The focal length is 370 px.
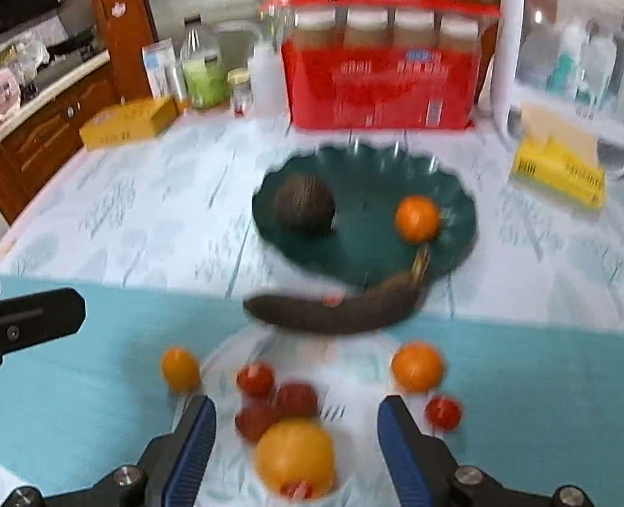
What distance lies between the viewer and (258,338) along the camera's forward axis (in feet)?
1.00

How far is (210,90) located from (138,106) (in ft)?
0.51

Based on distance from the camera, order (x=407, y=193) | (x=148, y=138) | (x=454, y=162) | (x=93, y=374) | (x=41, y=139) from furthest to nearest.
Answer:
(x=41, y=139) > (x=148, y=138) > (x=454, y=162) > (x=407, y=193) > (x=93, y=374)

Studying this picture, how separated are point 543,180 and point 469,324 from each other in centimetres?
25.0

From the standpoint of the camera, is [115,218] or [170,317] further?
[115,218]

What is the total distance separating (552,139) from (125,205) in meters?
0.58

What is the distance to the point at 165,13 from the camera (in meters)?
0.61

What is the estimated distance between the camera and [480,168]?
47.0 cm

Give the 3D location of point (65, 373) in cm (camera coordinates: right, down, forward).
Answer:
(-23.9, 10.8, 28.7)

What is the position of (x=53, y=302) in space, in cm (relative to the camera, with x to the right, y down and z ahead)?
(-9.8, 1.5, 11.5)

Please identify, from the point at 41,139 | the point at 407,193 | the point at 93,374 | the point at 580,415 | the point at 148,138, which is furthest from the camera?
the point at 41,139

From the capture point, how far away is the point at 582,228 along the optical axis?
381 mm

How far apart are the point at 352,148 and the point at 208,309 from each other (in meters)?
0.28

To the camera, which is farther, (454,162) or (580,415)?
(454,162)

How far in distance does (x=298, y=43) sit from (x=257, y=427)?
45.2 cm

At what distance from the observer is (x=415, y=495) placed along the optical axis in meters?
0.07

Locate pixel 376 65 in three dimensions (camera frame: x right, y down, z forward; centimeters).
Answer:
(8.8, -26.0, 45.7)

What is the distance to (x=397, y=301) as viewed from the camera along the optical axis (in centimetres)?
28.5

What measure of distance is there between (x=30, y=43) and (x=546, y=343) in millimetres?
1998

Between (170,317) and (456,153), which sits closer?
(170,317)

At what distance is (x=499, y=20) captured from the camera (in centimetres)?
42.8

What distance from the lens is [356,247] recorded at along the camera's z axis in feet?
1.20

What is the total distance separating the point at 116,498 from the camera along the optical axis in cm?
5.8
